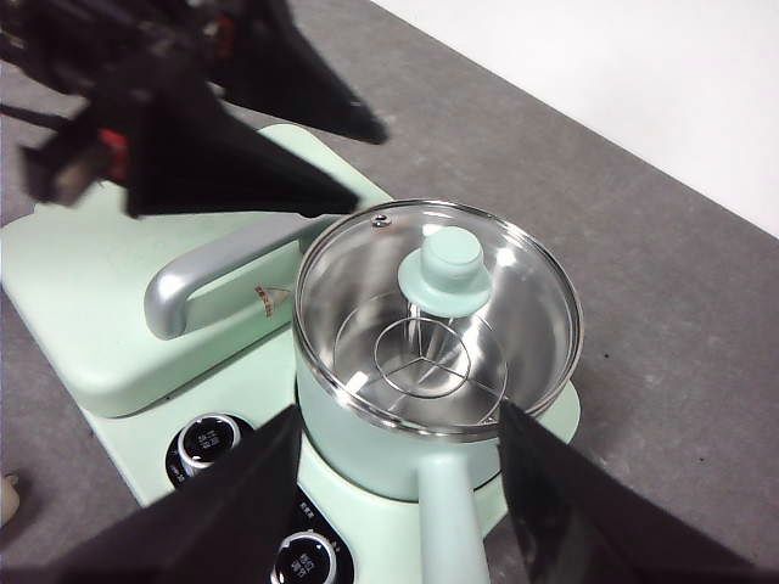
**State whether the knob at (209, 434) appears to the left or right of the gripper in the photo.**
left

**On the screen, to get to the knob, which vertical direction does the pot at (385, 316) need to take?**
down

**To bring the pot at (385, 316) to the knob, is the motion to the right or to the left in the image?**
left

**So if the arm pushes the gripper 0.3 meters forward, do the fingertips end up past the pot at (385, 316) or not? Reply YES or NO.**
YES

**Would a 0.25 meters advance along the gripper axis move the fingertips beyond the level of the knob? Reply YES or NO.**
YES

